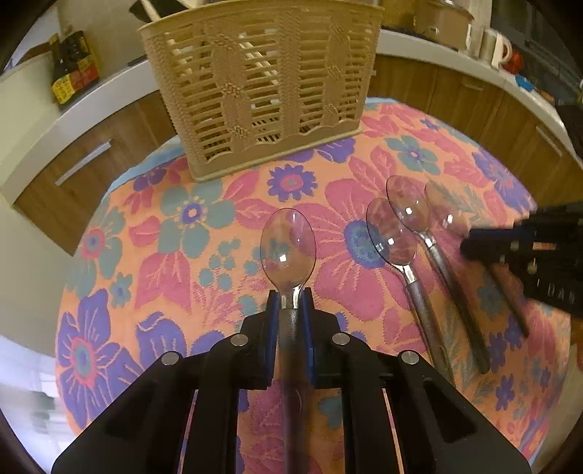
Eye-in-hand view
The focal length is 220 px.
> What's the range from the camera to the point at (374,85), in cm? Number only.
35.2
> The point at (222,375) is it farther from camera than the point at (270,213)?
no
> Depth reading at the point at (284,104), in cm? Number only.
15.4
